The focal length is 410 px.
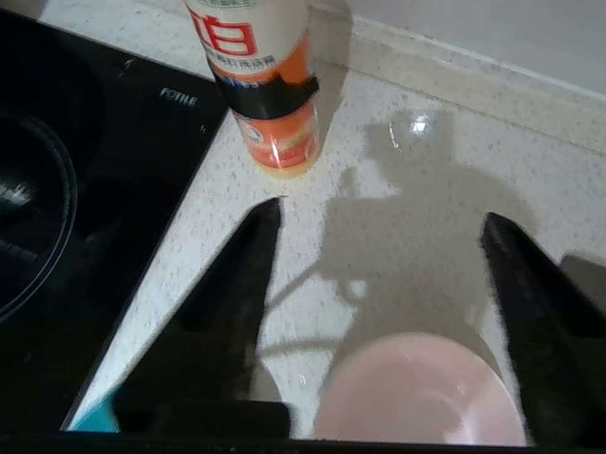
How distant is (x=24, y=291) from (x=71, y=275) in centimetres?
3.2

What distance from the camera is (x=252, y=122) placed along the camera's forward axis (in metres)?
0.26

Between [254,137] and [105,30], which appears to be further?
[105,30]

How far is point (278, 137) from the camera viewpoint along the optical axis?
27.6cm

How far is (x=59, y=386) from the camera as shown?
28.8 centimetres

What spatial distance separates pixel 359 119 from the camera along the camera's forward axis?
1.128 feet

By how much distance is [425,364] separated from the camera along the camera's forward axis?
28.0 centimetres

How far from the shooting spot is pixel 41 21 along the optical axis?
39.2 centimetres

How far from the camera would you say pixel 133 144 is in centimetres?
34.6

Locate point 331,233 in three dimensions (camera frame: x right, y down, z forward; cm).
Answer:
(2.3, 0.5, 31.8)

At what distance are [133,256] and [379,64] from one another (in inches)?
10.06

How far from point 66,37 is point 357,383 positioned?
38.2 centimetres

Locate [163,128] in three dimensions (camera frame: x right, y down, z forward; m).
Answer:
(-0.113, -0.080, 0.350)

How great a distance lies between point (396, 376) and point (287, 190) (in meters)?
0.16

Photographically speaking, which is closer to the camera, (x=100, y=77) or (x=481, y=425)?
(x=481, y=425)

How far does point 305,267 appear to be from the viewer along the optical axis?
0.31 metres

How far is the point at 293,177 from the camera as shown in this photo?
330 millimetres

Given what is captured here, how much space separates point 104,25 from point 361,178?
0.27m

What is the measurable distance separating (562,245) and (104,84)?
1.304 feet

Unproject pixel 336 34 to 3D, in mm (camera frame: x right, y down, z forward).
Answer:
(31, -172, 367)
